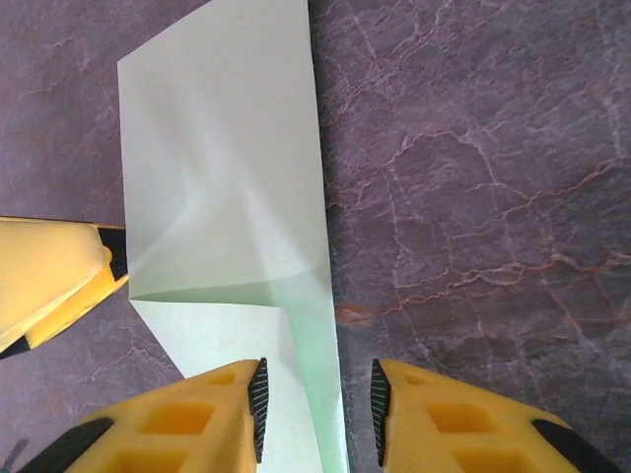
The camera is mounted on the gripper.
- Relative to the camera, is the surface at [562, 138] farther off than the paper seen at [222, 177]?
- No.
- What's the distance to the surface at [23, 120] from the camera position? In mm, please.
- 252mm.
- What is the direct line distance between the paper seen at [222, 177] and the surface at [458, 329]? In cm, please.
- 8.9cm.
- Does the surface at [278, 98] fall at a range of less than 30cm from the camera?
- Yes.
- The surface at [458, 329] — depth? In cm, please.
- 9.4cm.
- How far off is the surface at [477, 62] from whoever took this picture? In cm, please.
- 8.9cm.
